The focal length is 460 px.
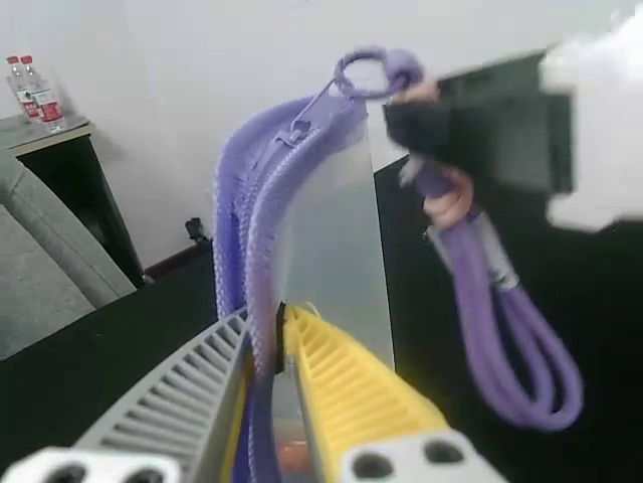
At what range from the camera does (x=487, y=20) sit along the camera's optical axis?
2.229 feet

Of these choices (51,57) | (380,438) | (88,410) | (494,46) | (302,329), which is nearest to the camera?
(380,438)

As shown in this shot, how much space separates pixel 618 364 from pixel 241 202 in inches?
10.48

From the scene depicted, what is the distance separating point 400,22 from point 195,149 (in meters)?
0.925

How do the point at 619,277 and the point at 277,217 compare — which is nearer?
the point at 277,217

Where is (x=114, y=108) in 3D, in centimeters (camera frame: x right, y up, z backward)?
(-66.8, 43.0, -155.4)

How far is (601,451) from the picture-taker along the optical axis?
9.33 inches

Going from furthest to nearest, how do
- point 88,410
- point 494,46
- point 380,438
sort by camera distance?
point 494,46
point 88,410
point 380,438

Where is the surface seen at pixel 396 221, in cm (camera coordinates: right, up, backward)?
(7.9, 1.3, -42.3)

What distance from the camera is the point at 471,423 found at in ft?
0.847

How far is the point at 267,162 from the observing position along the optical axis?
12.6 cm

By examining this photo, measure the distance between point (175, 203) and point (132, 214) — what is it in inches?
7.07

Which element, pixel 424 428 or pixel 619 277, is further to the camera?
pixel 619 277

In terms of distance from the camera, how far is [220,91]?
1.248 m

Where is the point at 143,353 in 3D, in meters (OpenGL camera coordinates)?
(-0.124, -0.087, -0.339)

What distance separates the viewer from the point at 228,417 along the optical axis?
0.094 meters

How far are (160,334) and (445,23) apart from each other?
64.4 cm

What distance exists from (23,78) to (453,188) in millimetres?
1663

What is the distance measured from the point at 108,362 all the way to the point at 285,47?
828 millimetres

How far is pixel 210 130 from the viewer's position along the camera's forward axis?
1.401m

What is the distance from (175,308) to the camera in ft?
1.226

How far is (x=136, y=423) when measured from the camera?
3.24 inches

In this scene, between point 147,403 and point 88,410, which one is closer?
point 147,403
